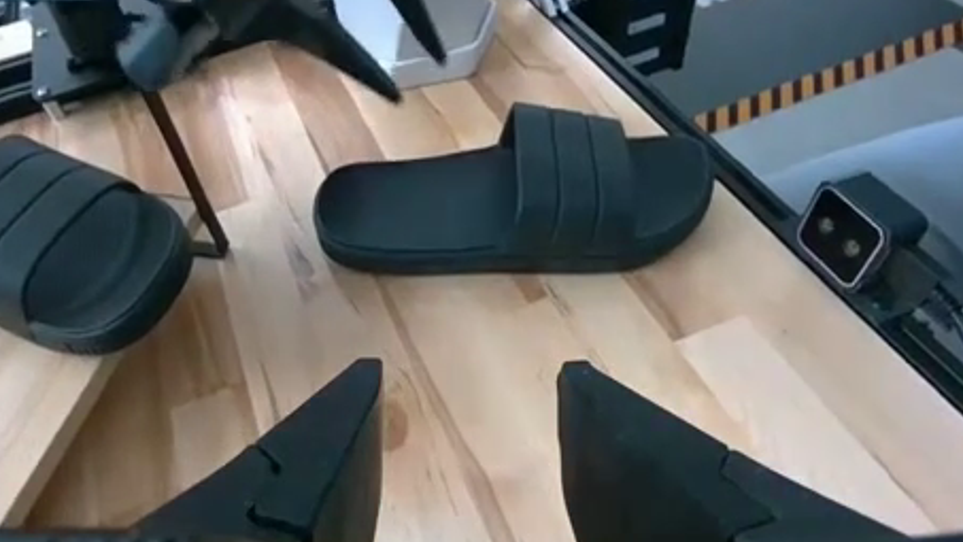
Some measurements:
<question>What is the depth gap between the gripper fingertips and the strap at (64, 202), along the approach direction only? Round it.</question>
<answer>0.26 m</answer>
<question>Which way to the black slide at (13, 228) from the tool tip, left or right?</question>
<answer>left</answer>
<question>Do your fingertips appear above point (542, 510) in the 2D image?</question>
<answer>yes</answer>
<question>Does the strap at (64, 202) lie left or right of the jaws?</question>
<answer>left</answer>
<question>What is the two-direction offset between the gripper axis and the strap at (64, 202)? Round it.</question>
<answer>0.20 m left, 0.03 m down</answer>
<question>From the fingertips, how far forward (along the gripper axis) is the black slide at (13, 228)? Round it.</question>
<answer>0.24 m</answer>
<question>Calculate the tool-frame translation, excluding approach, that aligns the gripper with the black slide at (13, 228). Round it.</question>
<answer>0.22 m left, 0.04 m down</answer>
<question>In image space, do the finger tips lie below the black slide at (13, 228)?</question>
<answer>yes</answer>
